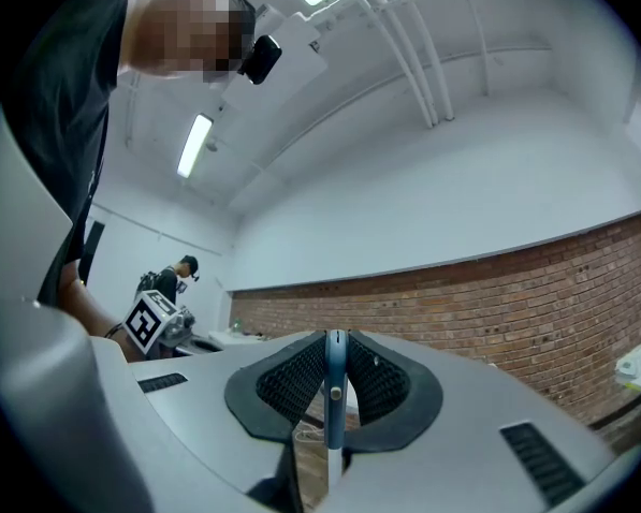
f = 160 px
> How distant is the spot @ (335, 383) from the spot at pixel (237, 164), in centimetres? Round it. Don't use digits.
two hundred ninety-two centimetres
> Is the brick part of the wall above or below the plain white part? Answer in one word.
Below
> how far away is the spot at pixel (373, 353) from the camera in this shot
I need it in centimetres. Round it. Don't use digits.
eight centimetres
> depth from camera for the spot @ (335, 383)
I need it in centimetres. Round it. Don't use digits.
ten centimetres
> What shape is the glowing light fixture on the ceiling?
a long rectangle
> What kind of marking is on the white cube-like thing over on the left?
a black and white square code marker
